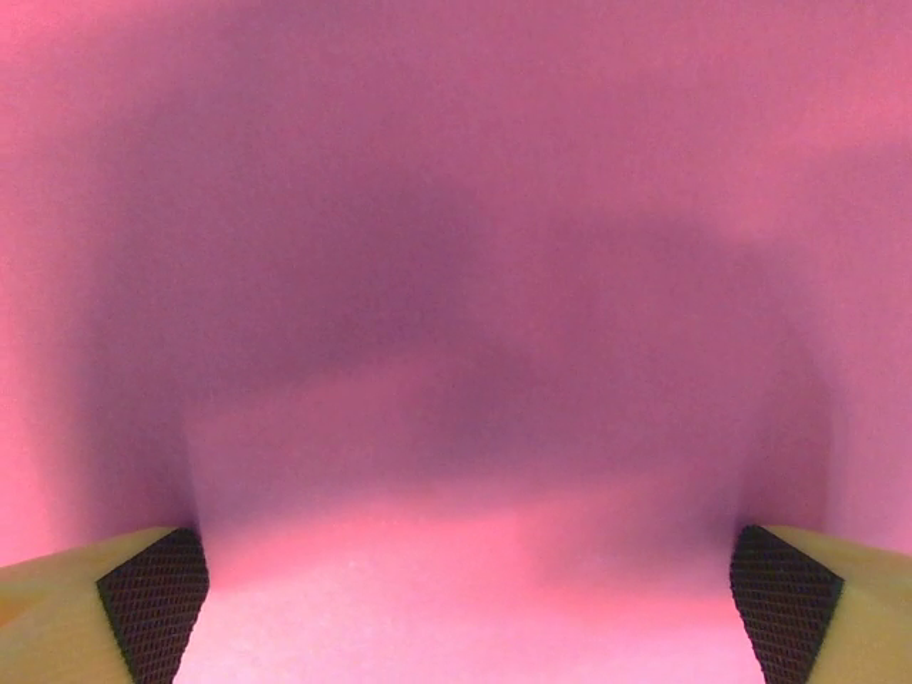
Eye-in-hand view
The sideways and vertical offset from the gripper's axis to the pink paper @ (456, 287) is 0.2 cm left and 4.3 cm up.
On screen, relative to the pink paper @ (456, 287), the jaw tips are lower.
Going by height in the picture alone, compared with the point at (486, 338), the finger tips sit lower.
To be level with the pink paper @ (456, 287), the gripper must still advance 1.2 cm.
